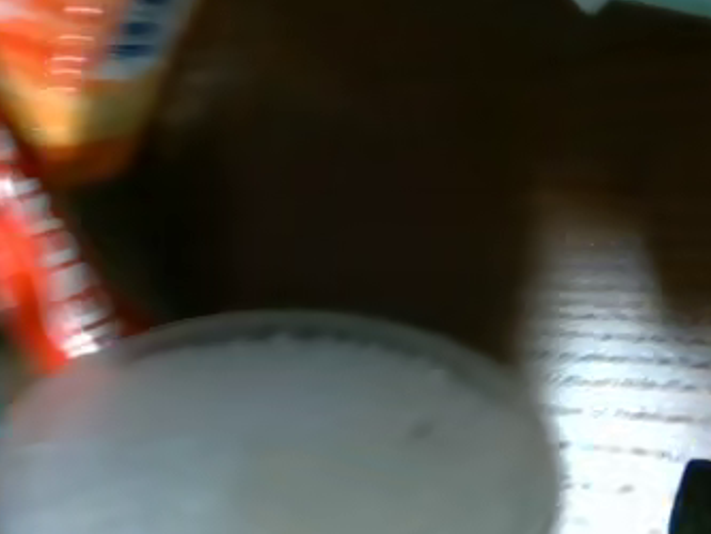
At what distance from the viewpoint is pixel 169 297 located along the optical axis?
0.150 metres

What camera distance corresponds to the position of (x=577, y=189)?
11.8 cm

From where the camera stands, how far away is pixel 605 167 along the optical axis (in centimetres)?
11.6

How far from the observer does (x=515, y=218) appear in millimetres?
123

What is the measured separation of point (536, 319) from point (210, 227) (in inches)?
2.62

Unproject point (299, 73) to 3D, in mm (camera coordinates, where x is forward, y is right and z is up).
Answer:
(126, -10, 35)

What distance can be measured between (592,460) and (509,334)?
0.094 ft

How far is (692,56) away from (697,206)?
2.3cm

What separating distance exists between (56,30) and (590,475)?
0.122m

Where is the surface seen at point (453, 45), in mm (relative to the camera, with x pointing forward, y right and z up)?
(117, 16, 37)

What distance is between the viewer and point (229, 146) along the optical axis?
0.135 meters

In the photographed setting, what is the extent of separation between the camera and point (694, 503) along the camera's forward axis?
0.091 metres

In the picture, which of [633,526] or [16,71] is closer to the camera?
[16,71]

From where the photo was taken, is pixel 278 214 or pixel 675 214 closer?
pixel 675 214

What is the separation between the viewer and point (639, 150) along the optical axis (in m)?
0.114

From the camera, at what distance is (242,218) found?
13.9cm

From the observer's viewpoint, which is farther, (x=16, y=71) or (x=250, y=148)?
(x=250, y=148)

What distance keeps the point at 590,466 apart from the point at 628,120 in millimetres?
64

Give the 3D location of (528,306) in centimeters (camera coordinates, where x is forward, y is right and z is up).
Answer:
(12.7, 3.1, -0.7)

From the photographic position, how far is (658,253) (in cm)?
11.7

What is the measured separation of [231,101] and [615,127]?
69 mm
